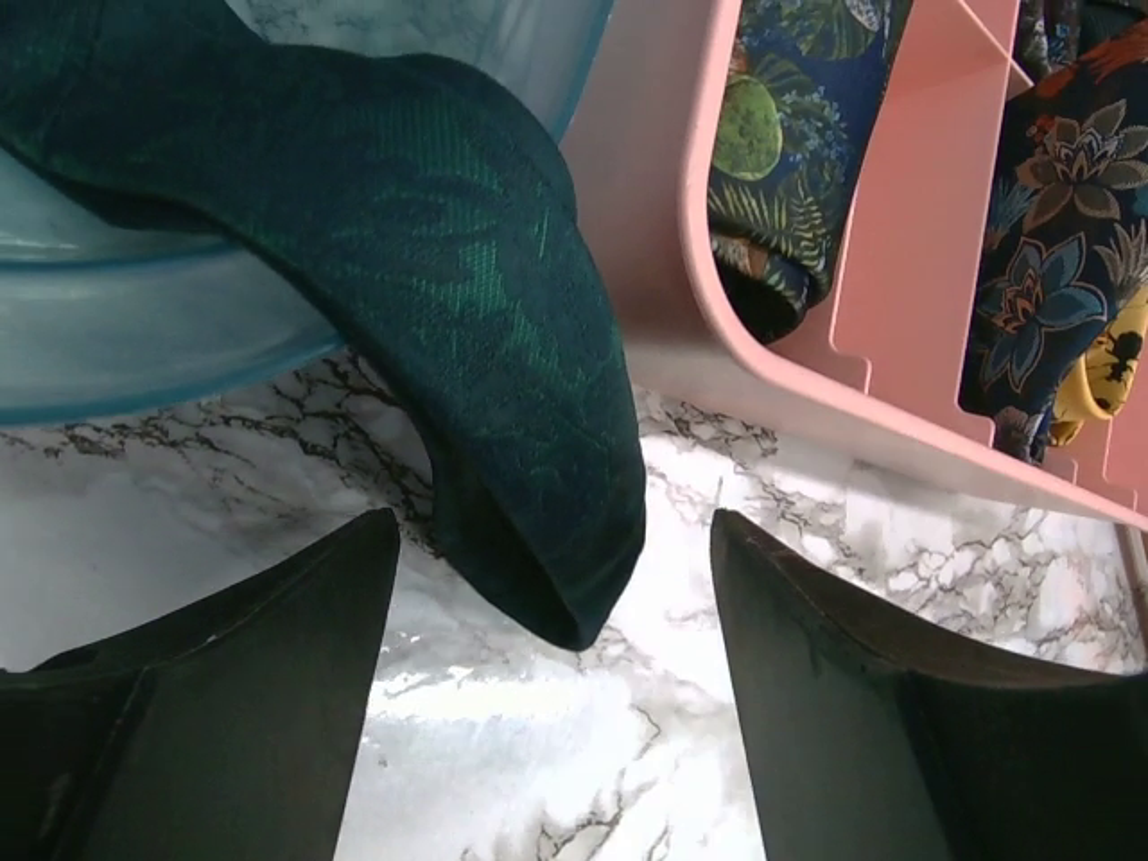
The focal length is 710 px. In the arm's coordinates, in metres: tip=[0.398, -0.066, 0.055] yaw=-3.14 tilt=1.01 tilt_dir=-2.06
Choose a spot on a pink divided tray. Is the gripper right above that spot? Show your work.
Pink divided tray: at (863, 384)
Where the gripper would land: (548, 527)
Offset right in the picture ≈ 0.050 m
Offset up in the picture ≈ 0.029 m
Picture right, in the arm's axes = (cos(yaw), sin(yaw)) = (cos(-3.14), sin(-3.14)) = (-1.000, -0.002)
Picture up, in the arm's axes = (-sin(yaw), cos(yaw)) = (0.002, -1.000)
Move = offset right · picture right + offset up · picture up = 0.050 · (-1.000, -0.002) + 0.029 · (0.002, -1.000) = (-0.050, -0.029) m
Target = tip + move = (0.398, -0.066) + (-0.050, -0.029) = (0.348, -0.095) m
Distance to move = √((-0.050)² + (-0.029)²) = 0.058 m
Lined up (within 0.02 m)? 0.058 ≥ 0.02, so no
